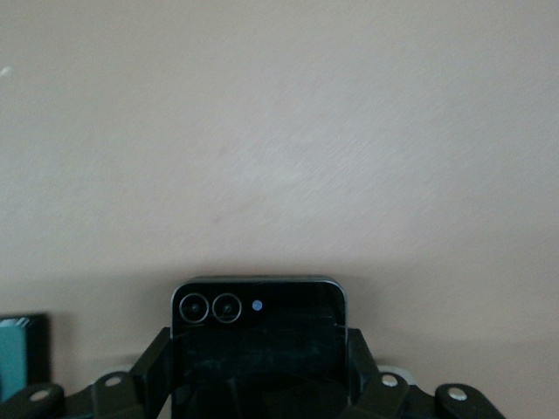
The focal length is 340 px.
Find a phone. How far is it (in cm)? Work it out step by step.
Position in the image: (258, 342)
Edges: (172, 347), (346, 347)
Apparent span = 346 - 172 = 174 px
Actual span ≈ 7.0 cm
Depth = focal length · actual span / apparent span = 340 · 7.0 / 174 = 13.7 cm
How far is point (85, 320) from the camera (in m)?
0.154
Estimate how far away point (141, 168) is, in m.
0.157
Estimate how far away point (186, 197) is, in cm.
15.6
